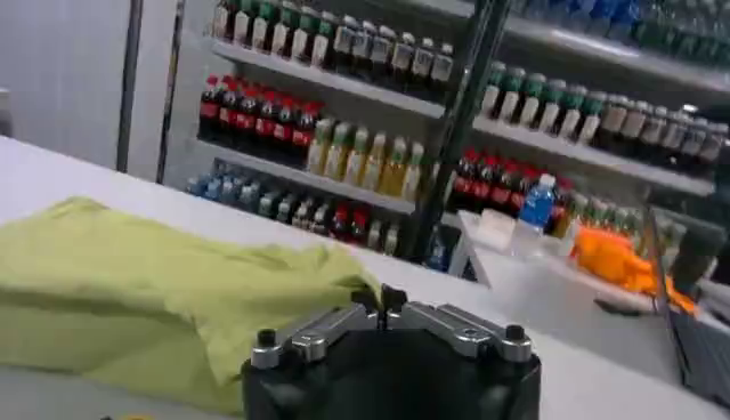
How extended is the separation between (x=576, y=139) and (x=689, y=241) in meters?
0.544

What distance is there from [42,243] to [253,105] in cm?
105.3

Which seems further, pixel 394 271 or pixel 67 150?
pixel 67 150

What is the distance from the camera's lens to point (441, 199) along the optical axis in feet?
4.194

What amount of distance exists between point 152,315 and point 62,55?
2359 millimetres

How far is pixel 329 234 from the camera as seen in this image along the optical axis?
144.4 centimetres

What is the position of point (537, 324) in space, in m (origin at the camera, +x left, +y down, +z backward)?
(-0.266, 0.170, -0.593)

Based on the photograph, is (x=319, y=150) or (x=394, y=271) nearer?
(x=394, y=271)

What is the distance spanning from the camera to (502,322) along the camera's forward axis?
56.7cm

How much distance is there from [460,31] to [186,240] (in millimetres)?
1305

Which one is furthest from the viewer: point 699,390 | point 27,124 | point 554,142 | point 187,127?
point 27,124

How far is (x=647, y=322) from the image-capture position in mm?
736

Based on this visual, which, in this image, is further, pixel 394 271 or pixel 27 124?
pixel 27 124

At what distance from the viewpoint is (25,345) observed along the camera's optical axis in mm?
295

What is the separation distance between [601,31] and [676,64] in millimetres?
276

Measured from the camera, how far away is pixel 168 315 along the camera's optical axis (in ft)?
1.152

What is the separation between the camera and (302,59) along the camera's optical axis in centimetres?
135.0

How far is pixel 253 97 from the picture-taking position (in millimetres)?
1377

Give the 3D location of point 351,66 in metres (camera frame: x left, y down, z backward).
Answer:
(0.064, -0.538, -1.352)

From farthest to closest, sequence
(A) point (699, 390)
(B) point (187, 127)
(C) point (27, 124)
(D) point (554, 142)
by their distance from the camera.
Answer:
(C) point (27, 124) > (B) point (187, 127) > (D) point (554, 142) > (A) point (699, 390)

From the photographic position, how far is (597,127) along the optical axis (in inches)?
52.66

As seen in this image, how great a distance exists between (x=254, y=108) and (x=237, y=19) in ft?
1.003

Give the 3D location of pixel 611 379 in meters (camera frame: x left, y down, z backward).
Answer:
(-0.323, 0.216, -0.497)
